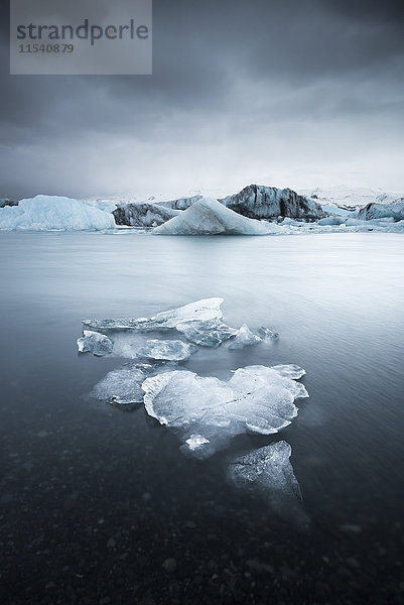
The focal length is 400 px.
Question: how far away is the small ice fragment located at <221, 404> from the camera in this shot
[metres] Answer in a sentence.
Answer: Judging by eye, the small ice fragment located at <221, 404> is 1.98 m from the camera.

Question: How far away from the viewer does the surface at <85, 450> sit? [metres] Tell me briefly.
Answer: The scene depth at the surface at <85, 450> is 1.85 m.

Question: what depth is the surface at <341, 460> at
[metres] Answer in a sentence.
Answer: The camera is separated from the surface at <341, 460> by 1.84 m.

